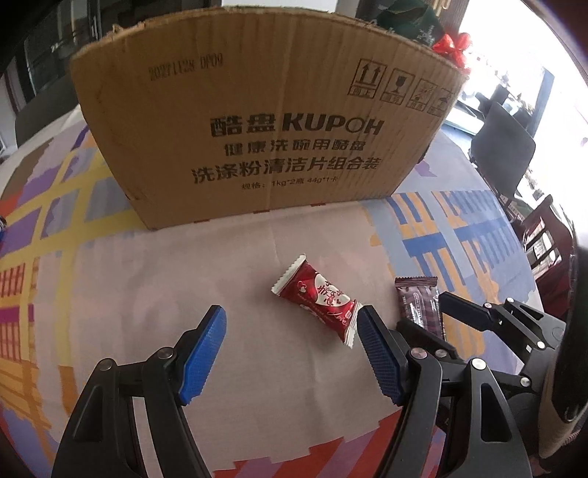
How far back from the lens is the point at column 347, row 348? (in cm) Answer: 14.0 centimeters from the camera.
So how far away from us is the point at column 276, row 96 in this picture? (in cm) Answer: 9.0 centimeters or so.
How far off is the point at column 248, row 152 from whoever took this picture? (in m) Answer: Maybe 0.120 meters.
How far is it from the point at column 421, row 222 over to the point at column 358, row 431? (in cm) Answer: Around 19.9 centimeters, point to point.
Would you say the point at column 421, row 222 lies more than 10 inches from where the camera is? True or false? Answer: False.
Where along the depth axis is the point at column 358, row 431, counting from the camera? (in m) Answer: Depth: 0.112 meters.
